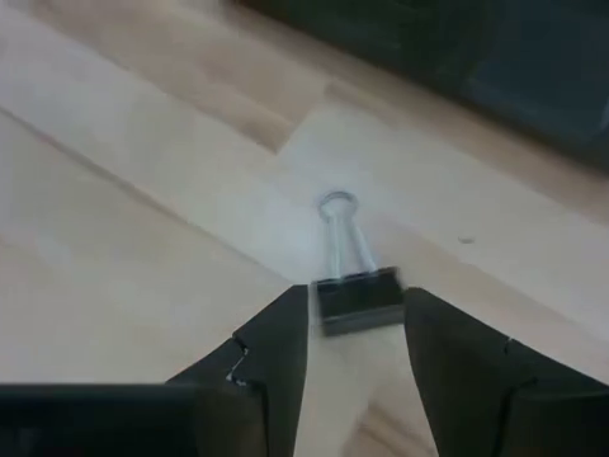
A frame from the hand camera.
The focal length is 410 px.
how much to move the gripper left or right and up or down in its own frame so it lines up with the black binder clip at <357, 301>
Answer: right: 3 millimeters and down: 21 millimeters
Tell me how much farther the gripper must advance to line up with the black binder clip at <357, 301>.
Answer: 36 millimeters
